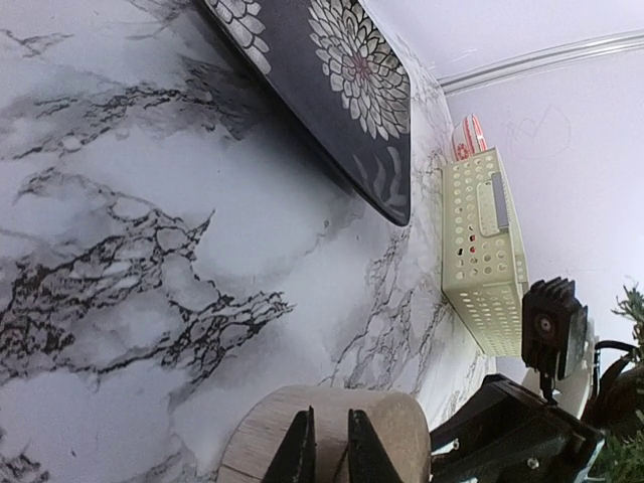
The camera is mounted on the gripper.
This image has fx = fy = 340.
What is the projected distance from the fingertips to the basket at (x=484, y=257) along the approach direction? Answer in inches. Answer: 9.2 inches
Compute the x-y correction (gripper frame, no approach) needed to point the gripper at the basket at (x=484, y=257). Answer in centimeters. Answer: right by 16.1 centimeters, down by 5.8 centimeters
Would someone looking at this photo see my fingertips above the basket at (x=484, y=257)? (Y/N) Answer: N
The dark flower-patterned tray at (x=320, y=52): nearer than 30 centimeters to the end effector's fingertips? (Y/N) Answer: Y
